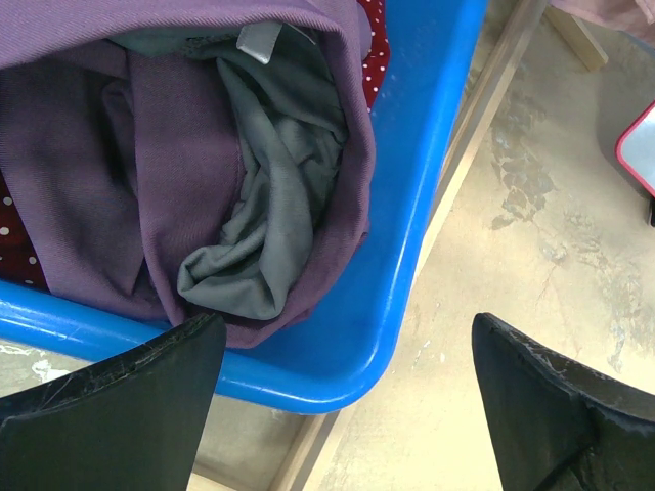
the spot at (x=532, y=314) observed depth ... 44 centimeters
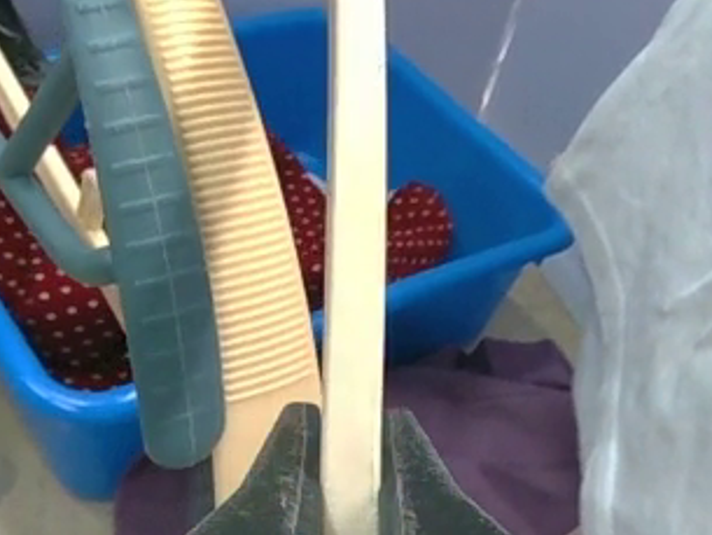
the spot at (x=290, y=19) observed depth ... 81 centimeters
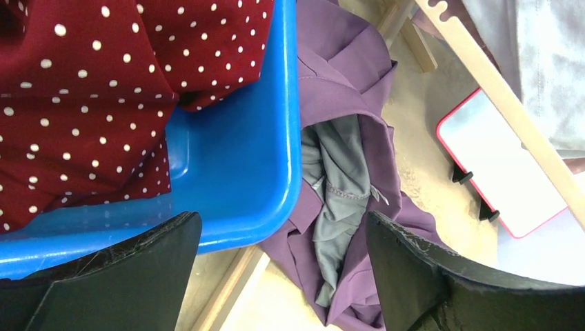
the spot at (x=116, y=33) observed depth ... 12 centimeters
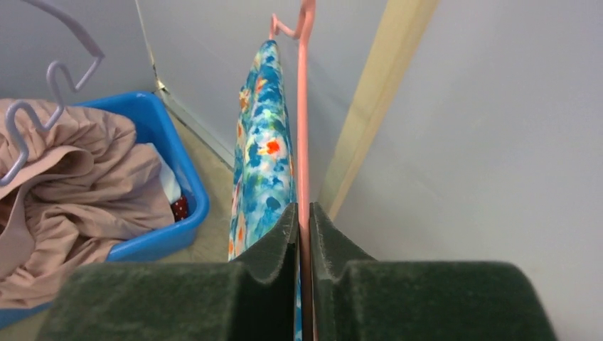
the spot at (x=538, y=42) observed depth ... 20 centimeters
